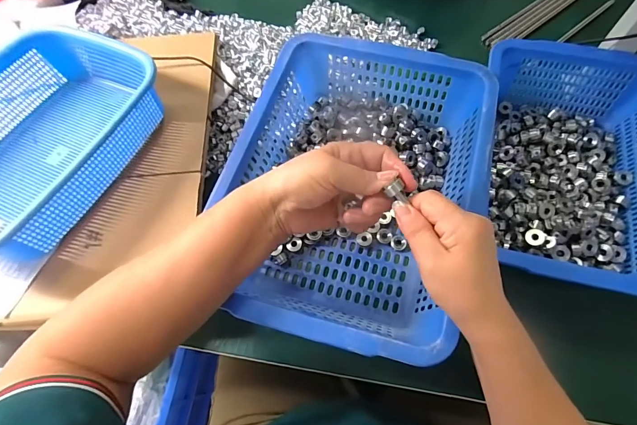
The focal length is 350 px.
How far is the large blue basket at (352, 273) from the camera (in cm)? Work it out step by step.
Edges: (383, 43), (317, 342)
Actual span ~ 37.0 cm
Span in pixels = sqrt((383 - 317)**2 + (342 - 43)**2) = 306 px
Depth = focal length * actual span / span in pixels = 350 * 37.0 / 306 = 42.3 cm
